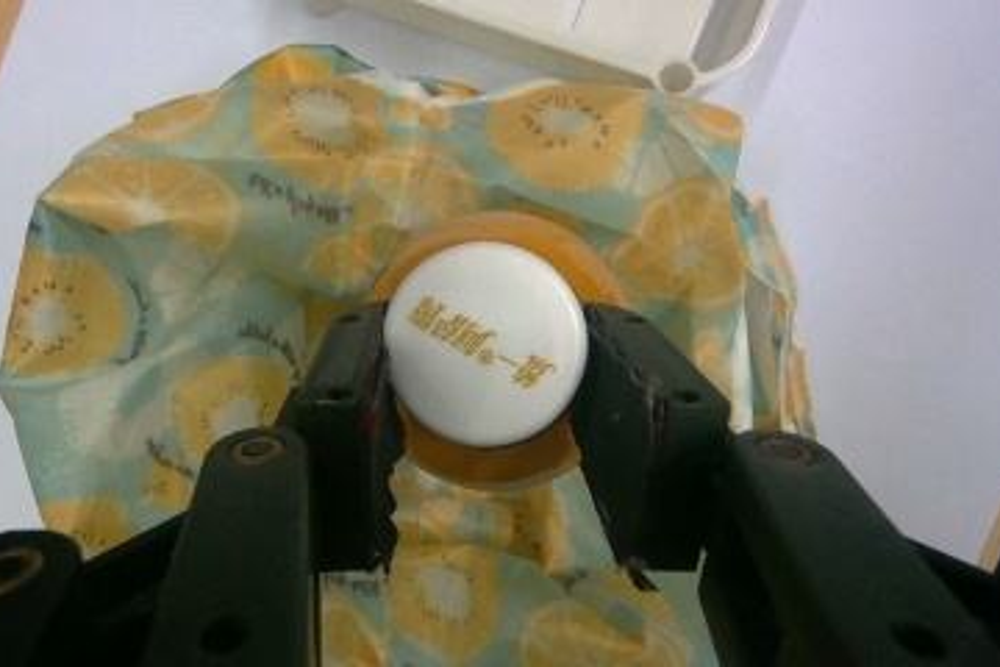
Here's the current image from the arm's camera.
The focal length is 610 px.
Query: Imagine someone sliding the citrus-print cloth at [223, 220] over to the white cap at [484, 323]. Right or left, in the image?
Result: right
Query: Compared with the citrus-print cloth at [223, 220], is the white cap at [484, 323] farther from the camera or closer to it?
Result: closer
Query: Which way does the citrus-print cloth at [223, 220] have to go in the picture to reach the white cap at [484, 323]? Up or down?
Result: down
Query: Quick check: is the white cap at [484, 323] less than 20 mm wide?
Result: no
